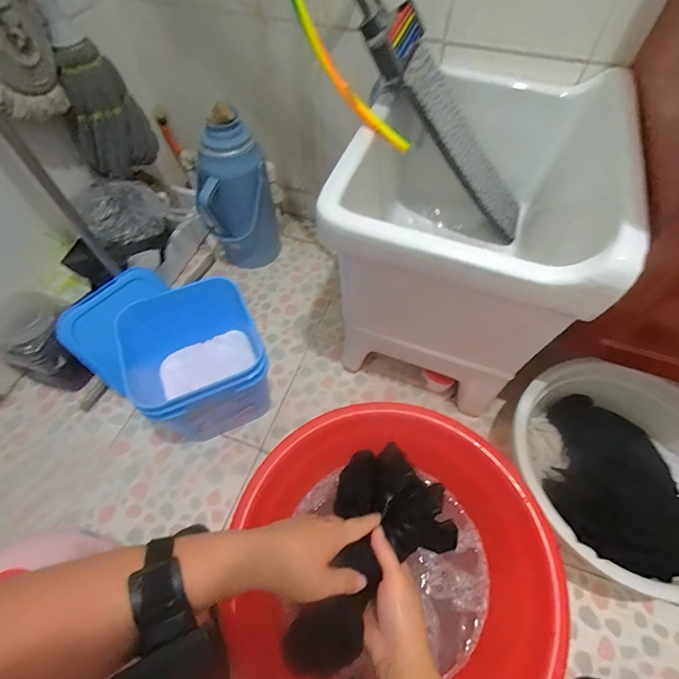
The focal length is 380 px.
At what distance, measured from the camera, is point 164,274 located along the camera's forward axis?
1.112 m

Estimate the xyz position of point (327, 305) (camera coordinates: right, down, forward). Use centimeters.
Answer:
(-3.3, -9.2, 103.5)

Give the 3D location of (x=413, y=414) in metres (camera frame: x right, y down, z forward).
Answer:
(0.135, 0.137, 0.699)

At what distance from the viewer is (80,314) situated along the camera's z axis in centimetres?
82.8

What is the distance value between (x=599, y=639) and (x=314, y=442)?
585mm

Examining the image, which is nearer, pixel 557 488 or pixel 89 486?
pixel 557 488

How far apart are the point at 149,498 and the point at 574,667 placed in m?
0.812

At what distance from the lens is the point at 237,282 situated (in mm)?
1114

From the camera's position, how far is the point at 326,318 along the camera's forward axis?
1.005 m

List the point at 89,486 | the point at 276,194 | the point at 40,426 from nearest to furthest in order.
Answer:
the point at 89,486
the point at 40,426
the point at 276,194

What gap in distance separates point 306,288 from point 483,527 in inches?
27.96

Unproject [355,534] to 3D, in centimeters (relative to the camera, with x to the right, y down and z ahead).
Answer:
(1.5, 19.5, 38.3)

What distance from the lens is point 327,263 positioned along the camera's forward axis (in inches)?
43.67

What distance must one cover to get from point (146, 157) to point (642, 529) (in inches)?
51.41

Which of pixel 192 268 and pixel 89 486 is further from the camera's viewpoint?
pixel 192 268

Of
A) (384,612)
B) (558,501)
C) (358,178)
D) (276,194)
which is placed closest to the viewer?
(384,612)

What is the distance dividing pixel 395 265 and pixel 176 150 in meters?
1.148

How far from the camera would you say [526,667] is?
513 mm

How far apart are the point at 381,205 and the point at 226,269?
58.4 cm

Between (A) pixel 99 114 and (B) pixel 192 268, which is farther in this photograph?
(B) pixel 192 268

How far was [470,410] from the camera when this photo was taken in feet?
2.732

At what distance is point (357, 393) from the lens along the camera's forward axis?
0.877 metres

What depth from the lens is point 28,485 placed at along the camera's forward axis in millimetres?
813
